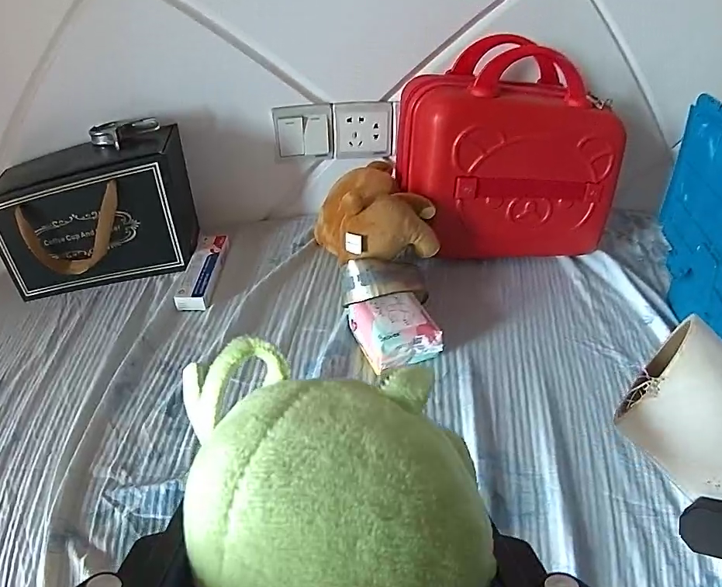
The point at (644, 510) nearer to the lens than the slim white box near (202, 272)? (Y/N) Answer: Y
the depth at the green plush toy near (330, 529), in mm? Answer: Approximately 73 mm
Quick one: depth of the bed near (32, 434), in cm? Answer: Approximately 41.4 cm
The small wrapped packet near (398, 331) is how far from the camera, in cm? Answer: Approximately 47.5 cm
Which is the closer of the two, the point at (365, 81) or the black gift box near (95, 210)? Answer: The black gift box near (95, 210)
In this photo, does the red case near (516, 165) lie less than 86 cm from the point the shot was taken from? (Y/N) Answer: Y
